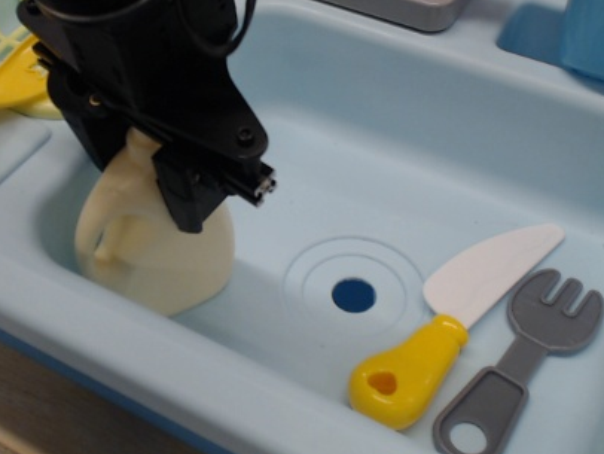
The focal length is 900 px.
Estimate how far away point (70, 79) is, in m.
0.298
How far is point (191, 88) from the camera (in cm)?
27.2
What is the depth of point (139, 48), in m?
0.253
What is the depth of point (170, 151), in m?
0.278
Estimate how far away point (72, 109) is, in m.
0.300
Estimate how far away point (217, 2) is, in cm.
27.2
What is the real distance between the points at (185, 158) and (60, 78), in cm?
5.6
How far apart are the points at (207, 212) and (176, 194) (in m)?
0.032
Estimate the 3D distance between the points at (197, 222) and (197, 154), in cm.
3.6
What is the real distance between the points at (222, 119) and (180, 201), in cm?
3.9
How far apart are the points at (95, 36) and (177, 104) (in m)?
0.033
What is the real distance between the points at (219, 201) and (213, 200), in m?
0.005
